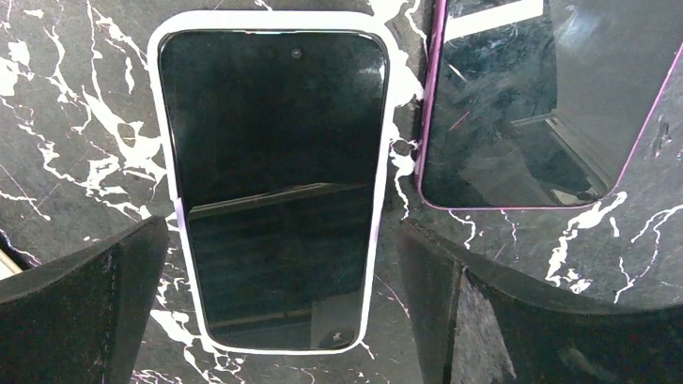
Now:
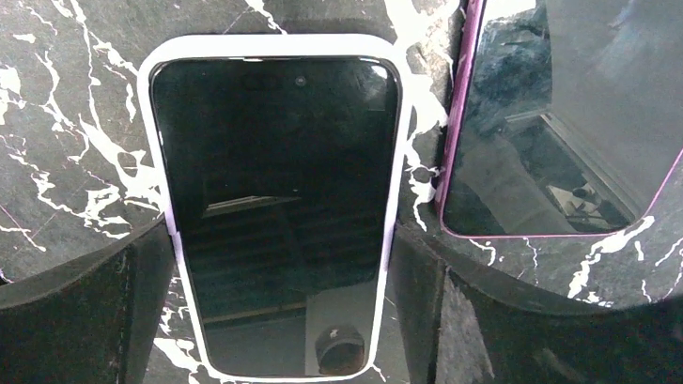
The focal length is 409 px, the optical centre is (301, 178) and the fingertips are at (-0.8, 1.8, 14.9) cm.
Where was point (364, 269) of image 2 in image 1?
[356, 246]
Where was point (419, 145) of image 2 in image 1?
[398, 119]
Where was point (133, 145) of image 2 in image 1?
[132, 116]
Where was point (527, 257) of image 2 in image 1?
[506, 232]
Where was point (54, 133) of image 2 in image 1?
[59, 104]
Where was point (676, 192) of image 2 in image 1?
[647, 168]
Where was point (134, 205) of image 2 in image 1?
[132, 175]
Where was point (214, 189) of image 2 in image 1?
[214, 155]
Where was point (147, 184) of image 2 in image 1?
[144, 154]
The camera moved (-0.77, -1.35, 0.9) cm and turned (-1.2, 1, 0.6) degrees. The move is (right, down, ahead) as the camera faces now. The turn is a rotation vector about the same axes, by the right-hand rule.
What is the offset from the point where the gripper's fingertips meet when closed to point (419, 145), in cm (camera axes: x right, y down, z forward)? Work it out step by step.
In image 1: (398, 119)
Lens distortion: small
Without the rotation = (398, 119) rotated by (1.2, -1, -0.6) degrees = (390, 110)
Shift in y = 110 - 145 = -35 px
Pixels from centre = 110 - 178 = -68 px
Depth = (focal length * move down - pixels from centre * move ahead) / shift = (409 * (-1.35) - (-68) * 0.9) / (-35) = (-552.15 - (-61.2)) / (-35) = -490.95 / (-35) = 14.0 cm
Right of the camera = (x - centre x) * depth / focal length = (419 - 301) * 14.0 / 409 = 4.0 cm
Down from the camera = (y - centre y) * depth / focal length = (145 - 178) * 14.0 / 409 = -1.1 cm
From the fingertips = (right, down, depth) - fingertips = (4.0, -1.1, 14.0) - (-0.8, 1.8, 14.9) = (4.8, -2.9, -0.9) cm
Between the fingers? no
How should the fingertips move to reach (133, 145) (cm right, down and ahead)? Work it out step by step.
In image 1: (132, 116)
Lens distortion: small
Without the rotation = (132, 116) rotated by (1.2, -1, -0.6) degrees = (122, 109)
Shift in y = 109 - 145 = -36 px
Pixels from centre = 109 - 178 = -69 px
Depth = (focal length * move down - pixels from centre * move ahead) / shift = (409 * (-1.35) - (-69) * 0.9) / (-36) = (-552.15 - (-62.1)) / (-36) = -490.05 / (-36) = 13.6 cm
Right of the camera = (x - centre x) * depth / focal length = (133 - 301) * 13.6 / 409 = -5.6 cm
Down from the camera = (y - centre y) * depth / focal length = (145 - 178) * 13.6 / 409 = -1.1 cm
From the fingertips = (right, down, depth) - fingertips = (-5.6, -1.1, 13.6) - (-0.8, 1.8, 14.9) = (-4.8, -2.9, -1.3) cm
Between the fingers? no
